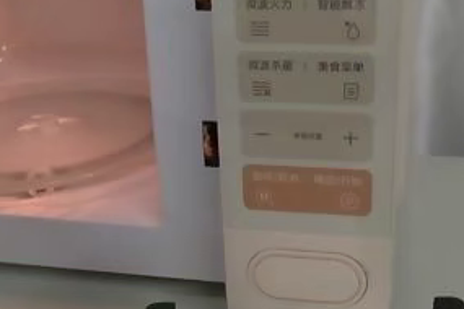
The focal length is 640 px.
Q1. How long is the orange key in reality (cm)? Tell me briefly.
A1. Probably 5.8 cm.

Q2. Tell me the width of the orange key in the real world. I need it in cm. Tell me briefly.
A2. My estimate is 2.2 cm.

Q3. depth from camera for the button
I need it in cm. Tell me briefly.
A3. Its depth is about 30.7 cm.

Q4. Could you estimate how far the orange key is from the camera (cm)? Tell me briefly.
A4. The camera is 29.1 cm from the orange key.

